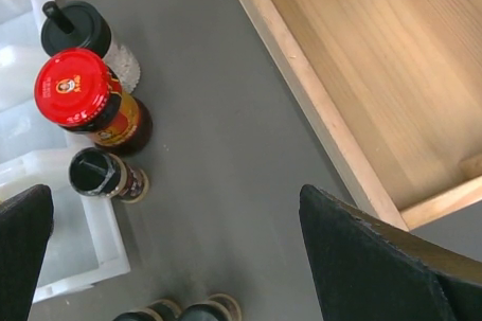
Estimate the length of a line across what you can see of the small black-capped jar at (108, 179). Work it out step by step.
Physical span ~ 3.6 cm
Edges: (102, 197), (116, 156)
Span in pixels = sqrt((116 - 102)**2 + (197 - 156)**2) = 43 px
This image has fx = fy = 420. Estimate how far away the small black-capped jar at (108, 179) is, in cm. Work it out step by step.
Depth = focal length * physical span / span in pixels = 420 * 3.6 / 43 = 35.2 cm
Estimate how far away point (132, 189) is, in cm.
39.7
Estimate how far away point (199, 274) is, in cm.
40.6
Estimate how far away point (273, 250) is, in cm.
39.7
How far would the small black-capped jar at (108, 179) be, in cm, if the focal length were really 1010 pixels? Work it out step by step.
Depth = focal length * physical span / span in pixels = 1010 * 3.6 / 43 = 84.6 cm
